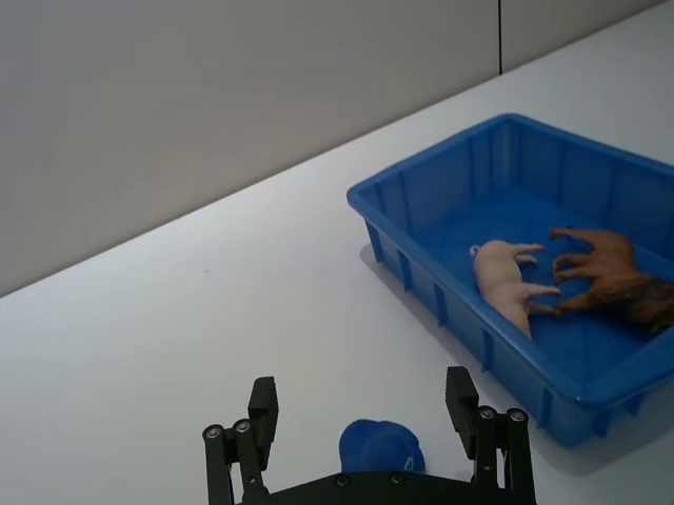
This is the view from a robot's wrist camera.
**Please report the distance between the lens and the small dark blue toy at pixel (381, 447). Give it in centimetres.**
21.2 cm.

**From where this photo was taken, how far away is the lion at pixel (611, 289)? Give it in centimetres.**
25.4 cm.

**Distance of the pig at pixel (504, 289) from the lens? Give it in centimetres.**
27.8 cm.

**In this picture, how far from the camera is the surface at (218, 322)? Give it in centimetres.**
37.2 cm.

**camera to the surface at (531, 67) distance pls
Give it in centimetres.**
61.5 cm.

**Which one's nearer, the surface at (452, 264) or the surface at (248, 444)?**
The surface at (248, 444).

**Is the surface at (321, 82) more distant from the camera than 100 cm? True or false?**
False.

